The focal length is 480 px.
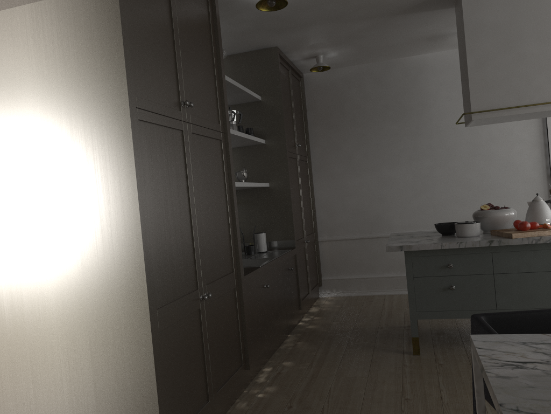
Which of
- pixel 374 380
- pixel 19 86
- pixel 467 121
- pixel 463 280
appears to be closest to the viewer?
pixel 19 86

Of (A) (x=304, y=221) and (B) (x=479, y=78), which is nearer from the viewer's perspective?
(B) (x=479, y=78)

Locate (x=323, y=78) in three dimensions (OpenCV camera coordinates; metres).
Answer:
(0.51, -1.35, 5.01)

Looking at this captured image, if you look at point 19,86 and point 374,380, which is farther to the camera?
point 374,380

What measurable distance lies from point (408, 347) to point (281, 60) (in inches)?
103

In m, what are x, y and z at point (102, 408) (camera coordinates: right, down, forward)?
(-0.67, 0.78, 1.86)

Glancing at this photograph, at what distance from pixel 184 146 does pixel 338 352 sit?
1845 millimetres

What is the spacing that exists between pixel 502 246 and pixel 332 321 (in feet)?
5.40

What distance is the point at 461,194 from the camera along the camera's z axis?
4.70m

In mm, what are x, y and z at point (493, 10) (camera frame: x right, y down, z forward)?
(1422, -1278, 3109)

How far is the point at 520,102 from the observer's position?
10.1ft

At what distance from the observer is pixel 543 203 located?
3154 millimetres

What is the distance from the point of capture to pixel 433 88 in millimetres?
4724

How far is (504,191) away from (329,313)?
206 cm

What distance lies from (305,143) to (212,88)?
2436 mm

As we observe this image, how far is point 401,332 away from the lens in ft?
11.7

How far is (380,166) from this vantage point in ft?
16.1

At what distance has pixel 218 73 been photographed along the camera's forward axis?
273cm

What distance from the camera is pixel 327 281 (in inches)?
199

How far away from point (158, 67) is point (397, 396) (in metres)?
2.01

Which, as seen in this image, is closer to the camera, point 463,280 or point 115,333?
point 115,333

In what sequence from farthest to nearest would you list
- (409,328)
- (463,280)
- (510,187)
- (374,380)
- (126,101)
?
1. (510,187)
2. (409,328)
3. (463,280)
4. (374,380)
5. (126,101)

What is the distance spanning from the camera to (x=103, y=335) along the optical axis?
1.84 metres
